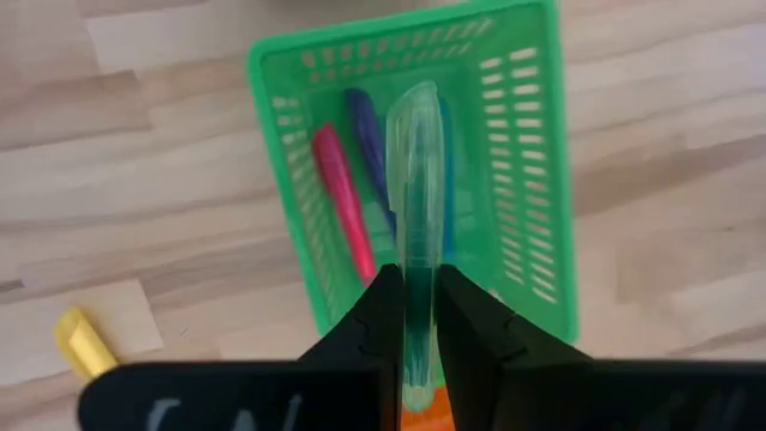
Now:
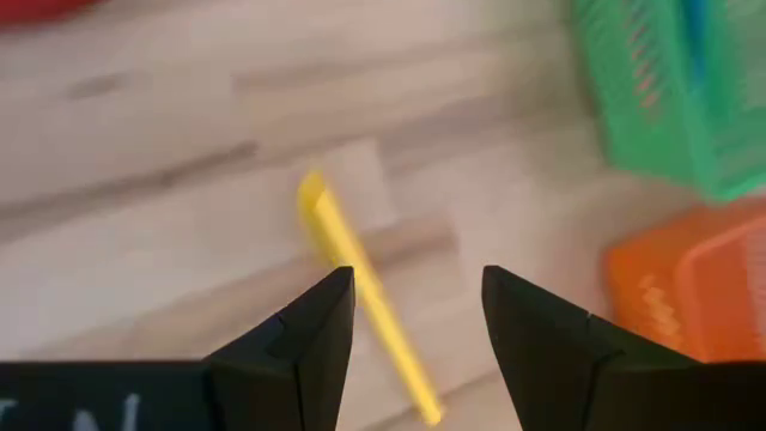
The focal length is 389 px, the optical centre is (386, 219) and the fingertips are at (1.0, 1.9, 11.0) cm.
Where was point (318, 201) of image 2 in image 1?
[72, 337]
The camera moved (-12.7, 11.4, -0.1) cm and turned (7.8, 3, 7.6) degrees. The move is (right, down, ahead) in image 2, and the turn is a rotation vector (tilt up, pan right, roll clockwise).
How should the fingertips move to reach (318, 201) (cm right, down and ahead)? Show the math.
Same point in image 1: (72, 337)
Lens distortion: small
Without the rotation = (72, 337) rotated by (-7.8, -3, -7.6) degrees = (40, 452)
Shift in x = 40 - 318 = -278 px
Pixels from centre = 40 - 386 = -346 px
Depth = (focal length * move right - pixels from centre * move ahead) / shift = (389 * (-12.7) - (-346) * (-0.1)) / (-278) = (-4940.3 - 34.6) / (-278) = -4974.9 / (-278) = 17.9 cm
Right of the camera = (x - centre x) * depth / focal length = (318 - 386) * 17.9 / 389 = -3.1 cm
Down from the camera = (y - centre y) * depth / focal length = (201 - 219) * 17.9 / 389 = -0.8 cm
From the fingertips = (right, down, depth) - fingertips = (-3.1, -0.8, 17.9) - (1.0, 1.9, 11.0) = (-4.1, -2.7, 6.9) cm
Between the fingers? no
